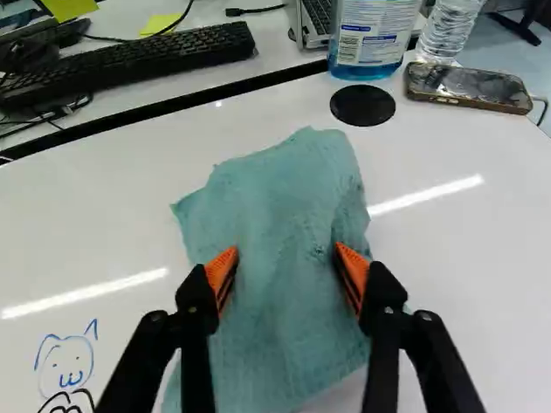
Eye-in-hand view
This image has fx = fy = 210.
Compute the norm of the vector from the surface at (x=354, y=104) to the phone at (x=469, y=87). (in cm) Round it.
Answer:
16
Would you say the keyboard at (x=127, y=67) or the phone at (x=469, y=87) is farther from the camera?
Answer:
keyboard
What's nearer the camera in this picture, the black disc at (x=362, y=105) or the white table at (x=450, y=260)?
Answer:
white table
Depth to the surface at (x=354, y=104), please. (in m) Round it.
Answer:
0.30
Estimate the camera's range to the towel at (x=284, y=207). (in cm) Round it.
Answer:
18
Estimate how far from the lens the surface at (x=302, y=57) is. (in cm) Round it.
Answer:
36
